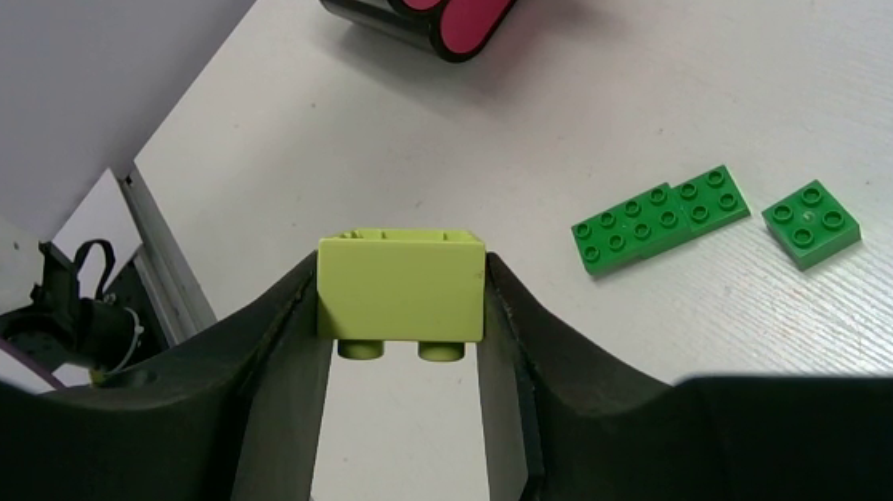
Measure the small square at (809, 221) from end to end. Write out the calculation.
True size ≈ 3.4 cm
Opposite edges: (794, 194), (830, 255)
Apparent size = √((830 - 794)² + (255 - 194)²) = 71 px
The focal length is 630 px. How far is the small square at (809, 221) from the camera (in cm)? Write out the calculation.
Depth = focal length × true size / apparent size = 630 × 3.4 / 71 = 30.2 cm
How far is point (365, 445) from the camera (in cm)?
42.8
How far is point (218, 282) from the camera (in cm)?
59.9
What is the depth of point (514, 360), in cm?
8.6
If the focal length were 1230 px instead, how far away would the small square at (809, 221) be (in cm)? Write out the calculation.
Depth = focal length × true size / apparent size = 1230 × 3.4 / 71 = 58.9 cm
